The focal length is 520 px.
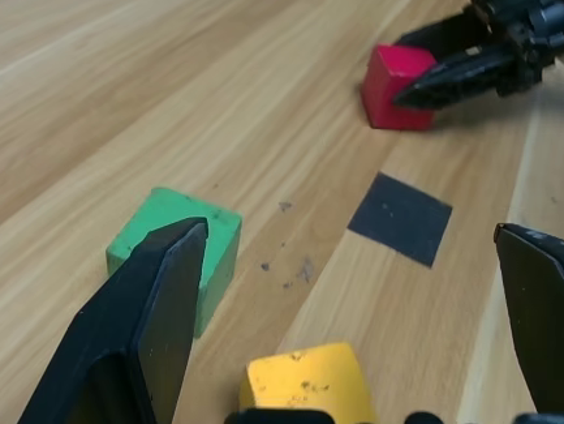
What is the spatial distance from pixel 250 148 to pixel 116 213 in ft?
0.29

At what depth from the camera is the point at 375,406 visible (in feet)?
0.68

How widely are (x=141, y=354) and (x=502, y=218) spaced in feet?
0.88

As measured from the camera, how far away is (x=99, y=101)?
308mm

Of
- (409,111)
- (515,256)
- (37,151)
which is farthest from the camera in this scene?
(409,111)

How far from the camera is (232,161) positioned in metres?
0.29

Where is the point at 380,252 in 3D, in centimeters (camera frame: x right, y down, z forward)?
(5.2, 2.1, 26.5)

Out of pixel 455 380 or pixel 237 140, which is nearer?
pixel 455 380

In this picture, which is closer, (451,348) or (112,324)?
(112,324)

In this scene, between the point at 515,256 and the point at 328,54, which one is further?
the point at 328,54

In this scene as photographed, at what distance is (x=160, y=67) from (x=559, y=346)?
0.31 metres

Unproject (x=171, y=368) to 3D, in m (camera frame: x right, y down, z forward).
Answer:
(-0.020, 0.028, 0.092)

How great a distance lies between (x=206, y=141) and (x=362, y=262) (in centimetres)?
11.5

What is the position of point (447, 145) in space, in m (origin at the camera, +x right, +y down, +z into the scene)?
(0.111, -0.044, 0.339)

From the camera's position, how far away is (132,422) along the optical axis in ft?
0.27

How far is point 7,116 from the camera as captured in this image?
0.29 meters

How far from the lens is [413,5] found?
483 mm

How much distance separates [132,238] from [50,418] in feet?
0.43

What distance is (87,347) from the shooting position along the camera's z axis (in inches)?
2.99

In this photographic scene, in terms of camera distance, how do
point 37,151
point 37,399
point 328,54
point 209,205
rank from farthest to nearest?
point 328,54, point 37,151, point 209,205, point 37,399

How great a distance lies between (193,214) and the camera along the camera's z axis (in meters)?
0.21

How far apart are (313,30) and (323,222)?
20.8 cm

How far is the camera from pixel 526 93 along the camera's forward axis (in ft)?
1.33
